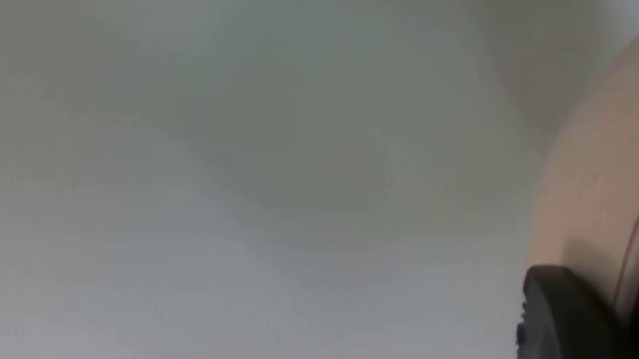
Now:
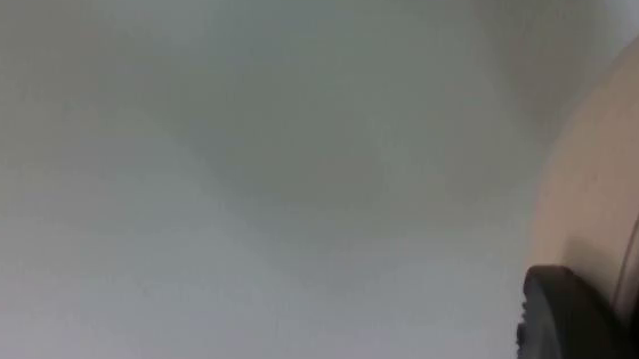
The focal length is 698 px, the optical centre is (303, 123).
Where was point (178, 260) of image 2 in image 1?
[188, 275]
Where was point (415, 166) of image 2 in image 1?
[424, 182]
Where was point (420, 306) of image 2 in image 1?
[429, 321]
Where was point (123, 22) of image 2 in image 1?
[135, 40]
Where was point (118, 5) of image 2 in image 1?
[130, 23]
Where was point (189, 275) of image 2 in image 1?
[200, 290]
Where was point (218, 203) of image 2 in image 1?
[228, 219]
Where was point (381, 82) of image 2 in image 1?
[390, 99]
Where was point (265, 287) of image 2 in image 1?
[274, 303]
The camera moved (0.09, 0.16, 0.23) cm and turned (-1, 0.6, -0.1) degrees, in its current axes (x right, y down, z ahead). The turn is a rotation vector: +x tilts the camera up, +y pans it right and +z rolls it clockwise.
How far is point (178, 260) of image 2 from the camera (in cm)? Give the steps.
Same point in image 1: (188, 275)
Lens distortion: small
With the camera's turn undone = (188, 275) rotated by (1, -0.6, 0.1) degrees = (181, 262)
Parallax in x = 181 - 178 = 3 px, too small to triangulate
Depth by eye ~ 24.2 cm
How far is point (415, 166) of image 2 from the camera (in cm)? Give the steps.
Same point in image 1: (424, 182)
Lens distortion: small
With the camera's turn undone = (424, 182) rotated by (1, -0.6, 0.1) degrees = (416, 170)
Parallax in y = 170 - 166 = 4 px, too small to triangulate
Depth by eye ~ 25.0 cm
